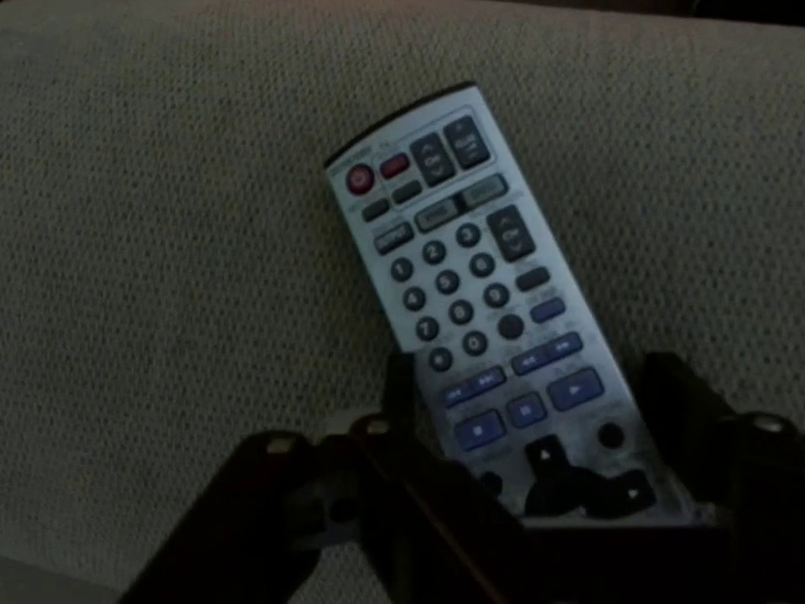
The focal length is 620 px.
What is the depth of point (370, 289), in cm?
18.5
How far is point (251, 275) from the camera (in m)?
0.19
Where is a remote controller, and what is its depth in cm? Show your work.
Pixel: (527, 397)
Edge pixels: (383, 119), (587, 515)
Apparent size = √((587 − 383)² + (515 − 119)²) = 445 px
Physical size ≈ 11.8 cm
Depth = focal length × physical size / apparent size = 620 × 11.8 / 445 = 16.4 cm
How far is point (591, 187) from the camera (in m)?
0.18
